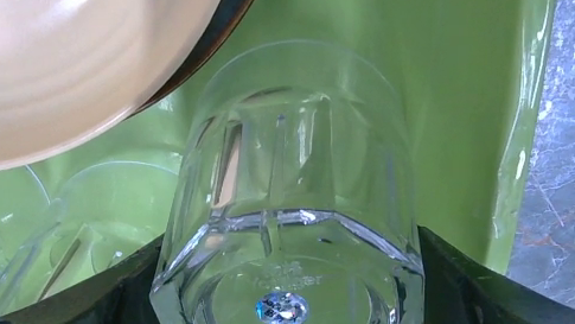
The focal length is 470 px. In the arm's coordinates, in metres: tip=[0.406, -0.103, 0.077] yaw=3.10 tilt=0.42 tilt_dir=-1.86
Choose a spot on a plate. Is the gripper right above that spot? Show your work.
Plate: pixel (66, 4)
Going straight down, the gripper lands at: (297, 241)
Gap right in the image ≈ -0.069 m
Gap up in the image ≈ 0.069 m
Image right, in the arm's axes = (cos(yaw), sin(yaw)) = (cos(3.10), sin(3.10)) = (-0.999, 0.042)
Image up, in the arm's axes = (-sin(yaw), cos(yaw)) = (-0.042, -0.999)
Move = gap right × image right + gap up × image up = -0.069 × (-0.999, 0.042) + 0.069 × (-0.042, -0.999) = (0.066, -0.072) m
Target = tip + move = (0.406, -0.103) + (0.066, -0.072) = (0.472, -0.175) m
Length of the move = √(0.066² + (-0.072)²) = 0.098 m
Lined up (within 0.02 m)? 0.098 ≥ 0.02, so no
